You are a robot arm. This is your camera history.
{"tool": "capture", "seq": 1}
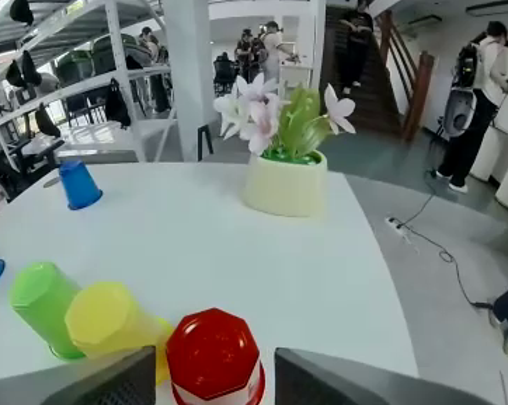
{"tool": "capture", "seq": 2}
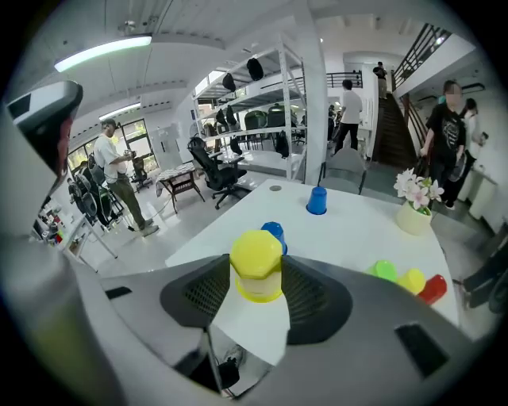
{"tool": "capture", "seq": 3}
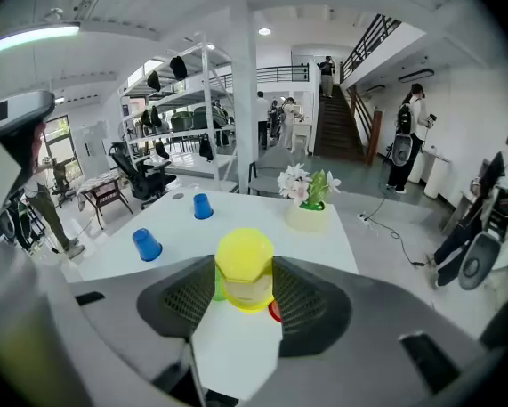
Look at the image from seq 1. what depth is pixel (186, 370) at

7.4cm

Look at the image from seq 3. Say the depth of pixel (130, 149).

177.2cm

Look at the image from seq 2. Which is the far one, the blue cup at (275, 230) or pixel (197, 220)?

pixel (197, 220)

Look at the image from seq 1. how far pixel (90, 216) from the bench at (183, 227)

18.1cm

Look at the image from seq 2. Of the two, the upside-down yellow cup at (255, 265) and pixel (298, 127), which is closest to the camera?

the upside-down yellow cup at (255, 265)

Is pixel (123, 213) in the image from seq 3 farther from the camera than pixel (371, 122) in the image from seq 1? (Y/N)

N

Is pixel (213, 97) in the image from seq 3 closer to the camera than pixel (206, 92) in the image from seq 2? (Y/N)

Y

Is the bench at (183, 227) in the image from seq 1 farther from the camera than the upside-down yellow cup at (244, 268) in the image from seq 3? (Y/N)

Y

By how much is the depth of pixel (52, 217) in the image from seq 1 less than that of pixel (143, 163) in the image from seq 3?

130.7cm

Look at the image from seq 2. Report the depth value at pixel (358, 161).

109.7cm

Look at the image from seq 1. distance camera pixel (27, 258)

20.7cm

